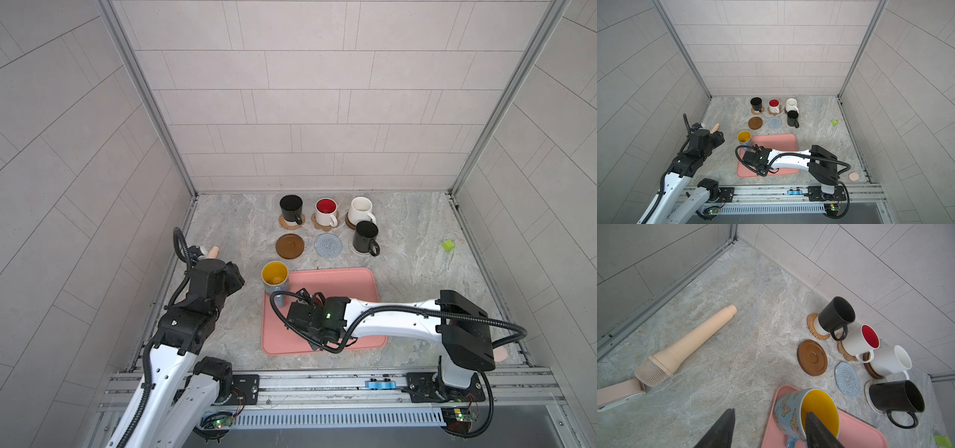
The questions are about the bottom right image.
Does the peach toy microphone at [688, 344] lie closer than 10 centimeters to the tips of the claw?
no
